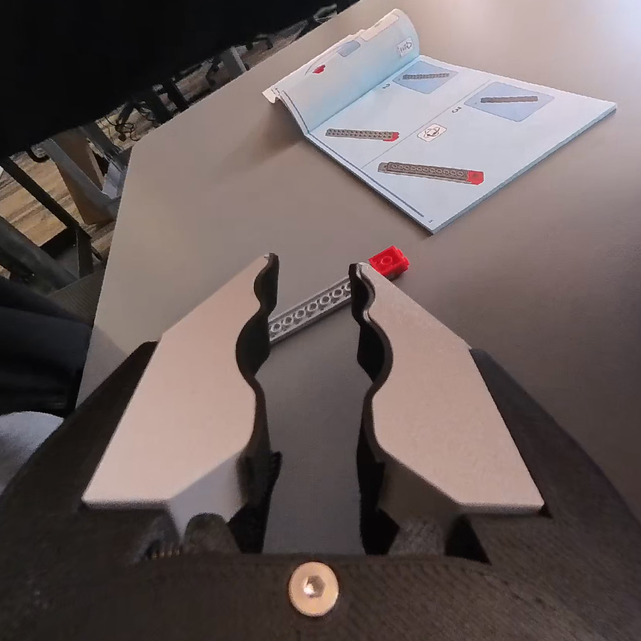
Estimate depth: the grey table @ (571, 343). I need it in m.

Close to 0.168 m.

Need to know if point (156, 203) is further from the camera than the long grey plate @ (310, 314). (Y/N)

Y

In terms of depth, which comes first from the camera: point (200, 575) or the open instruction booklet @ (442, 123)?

The closer one is point (200, 575).

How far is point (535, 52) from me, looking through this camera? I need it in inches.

11.8 in, roughly.

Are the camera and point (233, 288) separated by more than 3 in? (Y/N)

Y

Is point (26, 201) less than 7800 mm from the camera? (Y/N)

Y

